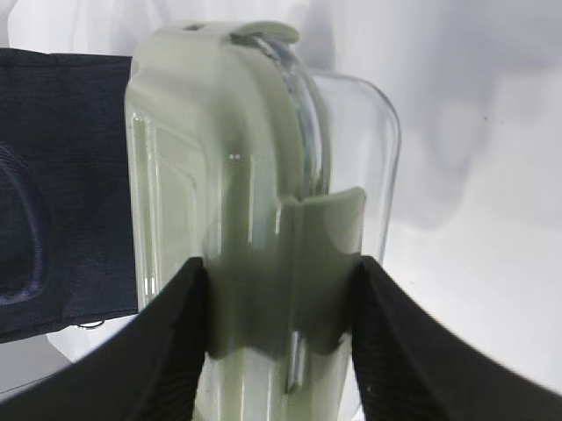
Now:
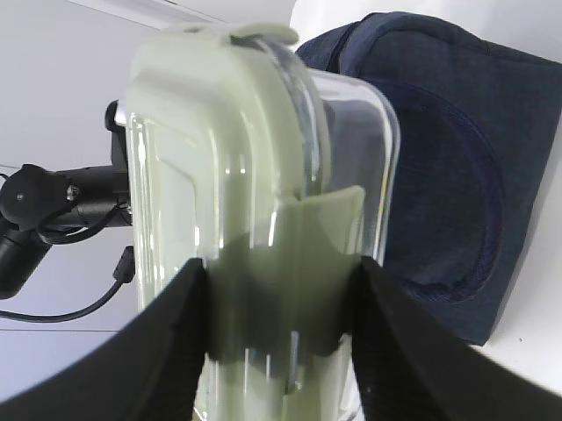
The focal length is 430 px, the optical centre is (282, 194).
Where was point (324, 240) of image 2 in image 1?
moved
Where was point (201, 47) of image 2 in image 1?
moved
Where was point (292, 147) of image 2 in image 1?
moved
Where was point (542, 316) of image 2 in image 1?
hidden
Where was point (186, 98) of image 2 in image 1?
moved
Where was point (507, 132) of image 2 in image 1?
[86, 134]
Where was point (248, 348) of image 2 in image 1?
moved
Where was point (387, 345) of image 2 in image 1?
on the gripper
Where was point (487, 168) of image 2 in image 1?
[21, 180]
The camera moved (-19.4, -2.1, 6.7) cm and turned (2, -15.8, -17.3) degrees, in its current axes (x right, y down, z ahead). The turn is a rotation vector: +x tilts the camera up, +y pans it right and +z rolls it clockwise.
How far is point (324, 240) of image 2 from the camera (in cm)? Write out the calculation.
Match in image 1: it moved, so can't triangulate
Depth by eye ≈ 8.7 cm
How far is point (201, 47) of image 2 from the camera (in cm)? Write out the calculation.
Match in image 1: it moved, so can't triangulate
Depth by eye ≈ 10.1 cm
